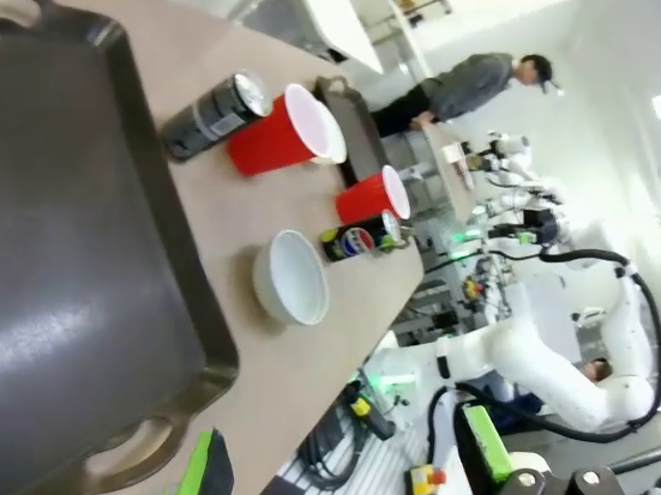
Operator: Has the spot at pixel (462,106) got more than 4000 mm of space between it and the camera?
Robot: nope
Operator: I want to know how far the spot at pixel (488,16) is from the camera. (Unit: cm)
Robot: 348.1 cm
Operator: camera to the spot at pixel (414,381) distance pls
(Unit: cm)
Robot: 108.3 cm
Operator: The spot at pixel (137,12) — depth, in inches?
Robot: 17.3 in
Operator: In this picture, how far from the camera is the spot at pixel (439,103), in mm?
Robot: 2449 mm
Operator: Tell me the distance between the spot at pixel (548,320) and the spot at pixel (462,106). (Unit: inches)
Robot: 52.6 in
